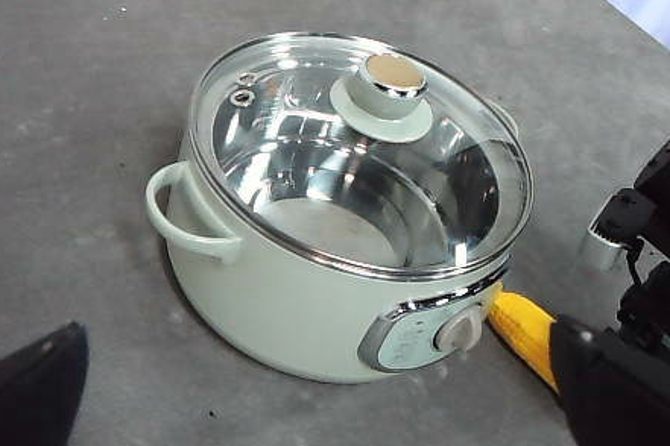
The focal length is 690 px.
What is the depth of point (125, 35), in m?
0.714
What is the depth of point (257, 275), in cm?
40.9
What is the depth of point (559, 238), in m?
0.657
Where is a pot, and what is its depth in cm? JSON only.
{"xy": [344, 217], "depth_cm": 58.4}
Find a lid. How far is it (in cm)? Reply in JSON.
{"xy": [445, 178], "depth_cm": 54.1}
